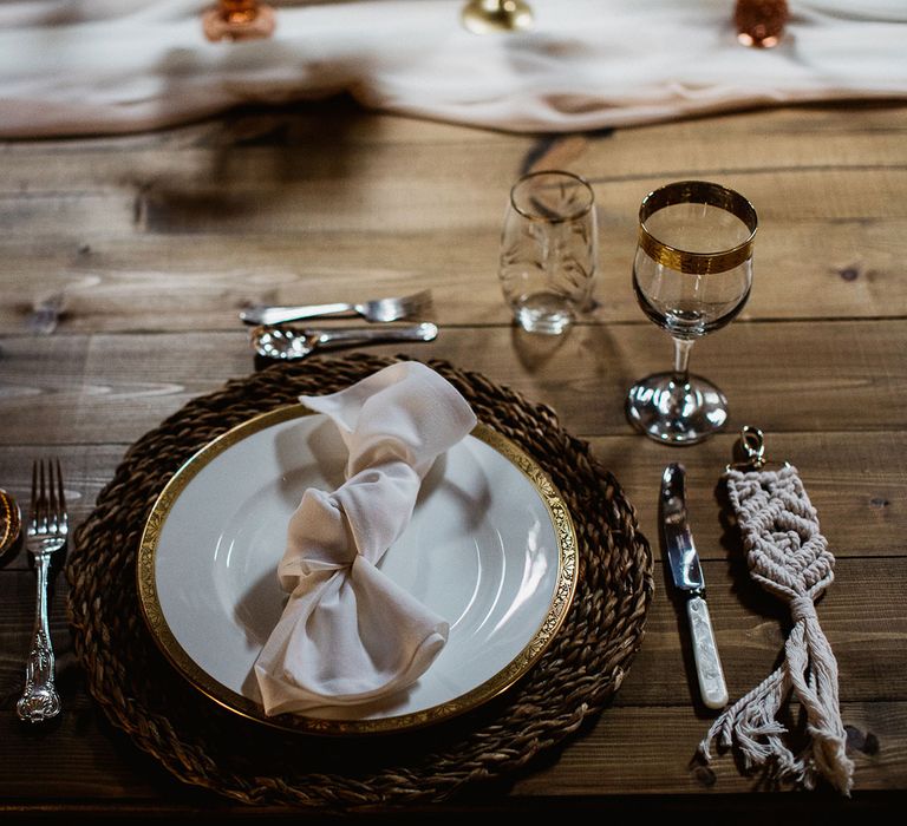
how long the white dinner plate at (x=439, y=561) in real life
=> Roughly 27.0 cm.
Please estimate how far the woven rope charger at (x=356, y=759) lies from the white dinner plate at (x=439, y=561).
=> Roughly 14.1 cm.
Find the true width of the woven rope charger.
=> Roughly 34.1 cm.
